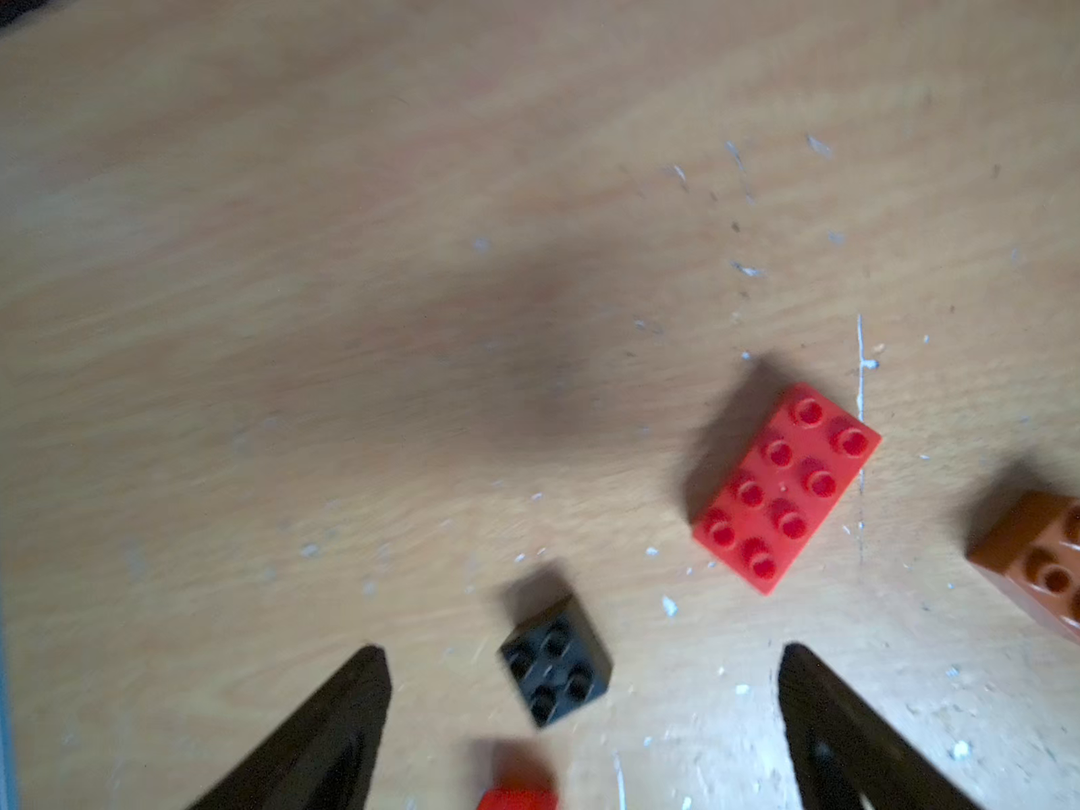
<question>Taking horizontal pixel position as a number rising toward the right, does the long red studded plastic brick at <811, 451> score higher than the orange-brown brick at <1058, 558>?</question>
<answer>No</answer>
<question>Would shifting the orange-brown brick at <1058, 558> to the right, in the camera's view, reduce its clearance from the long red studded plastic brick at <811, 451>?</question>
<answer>No</answer>
